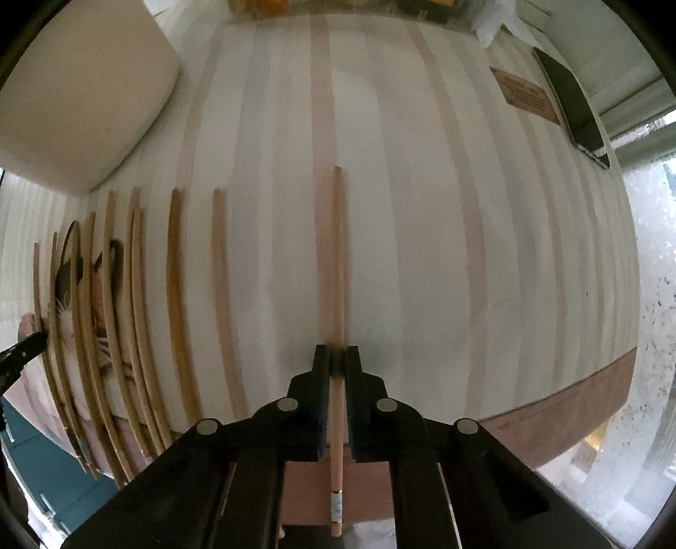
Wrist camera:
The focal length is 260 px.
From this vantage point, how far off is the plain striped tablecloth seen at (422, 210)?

roughly 0.129m

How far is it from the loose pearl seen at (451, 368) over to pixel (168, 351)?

I can't answer that: there isn't a loose pearl in the photo.

